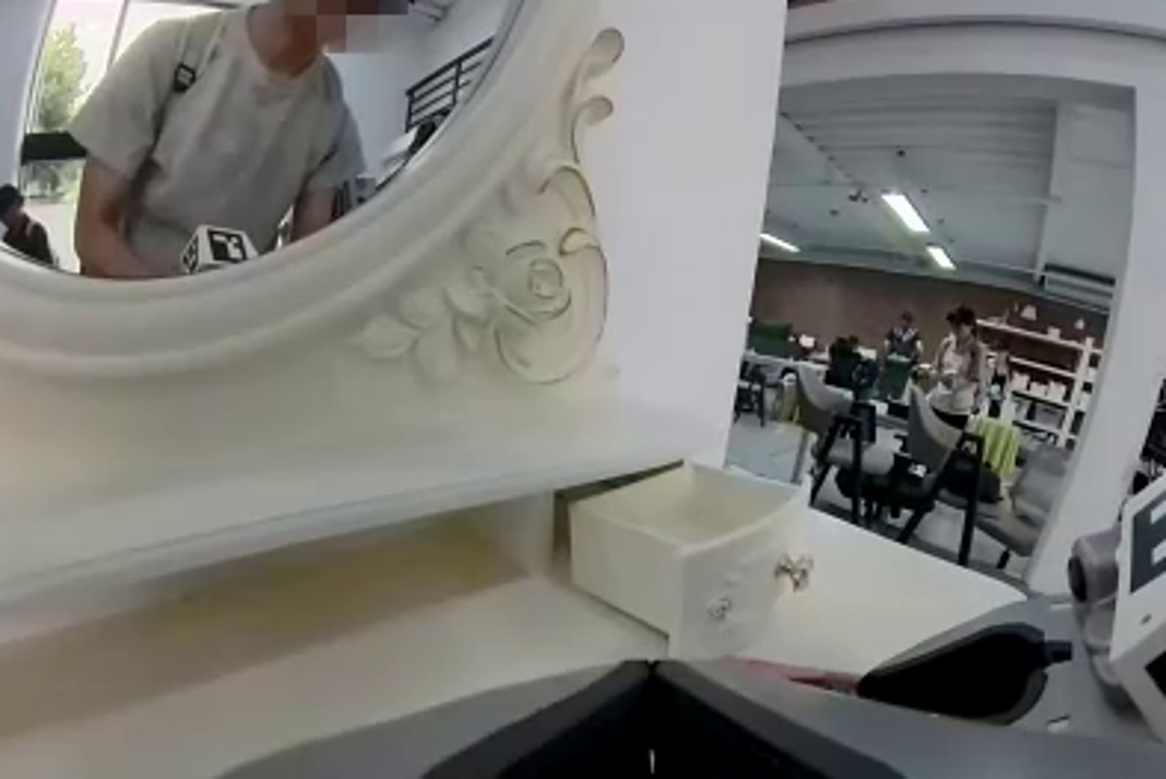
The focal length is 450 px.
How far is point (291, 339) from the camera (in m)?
0.213
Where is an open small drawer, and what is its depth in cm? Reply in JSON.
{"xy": [693, 558], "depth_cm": 20.6}
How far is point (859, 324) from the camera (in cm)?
444.3
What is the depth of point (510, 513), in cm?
28.8
